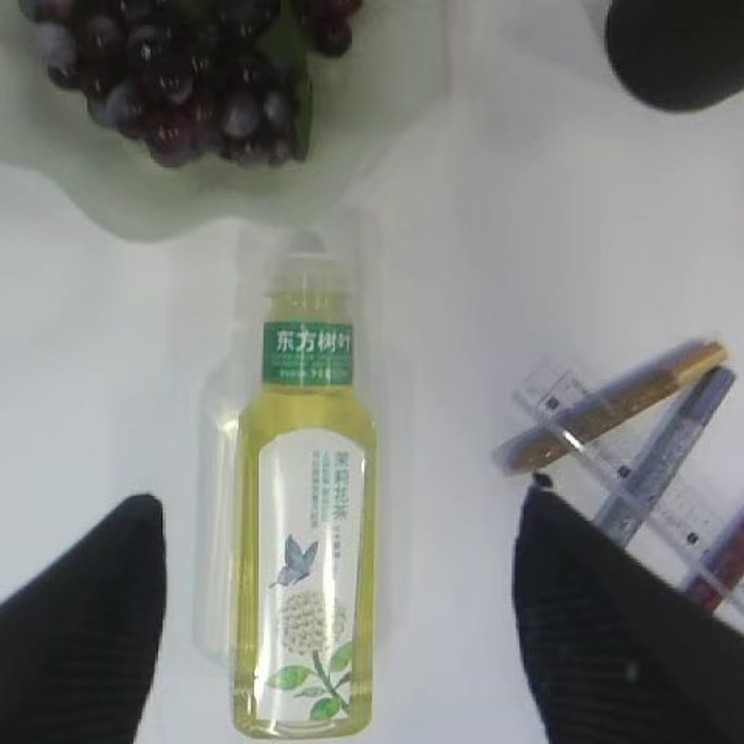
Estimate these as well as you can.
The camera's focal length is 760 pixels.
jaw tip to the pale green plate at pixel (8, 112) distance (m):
0.274
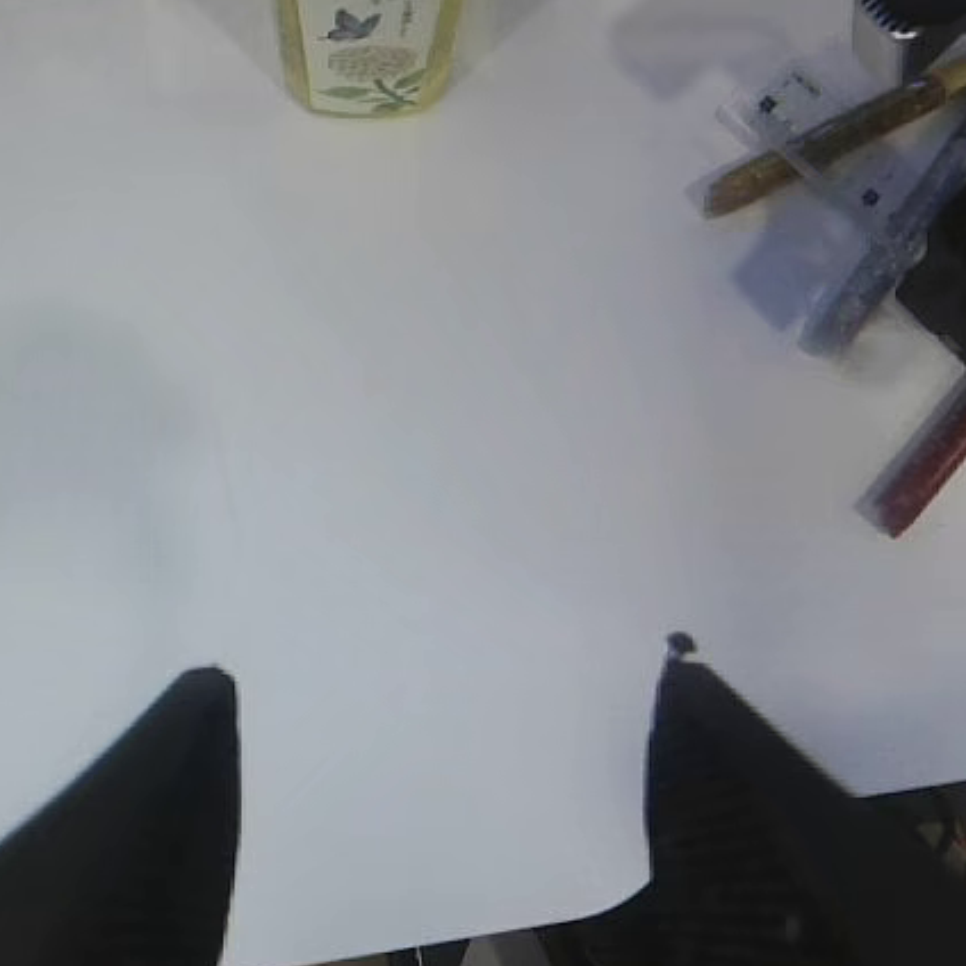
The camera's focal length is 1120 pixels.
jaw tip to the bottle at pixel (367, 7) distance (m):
0.261
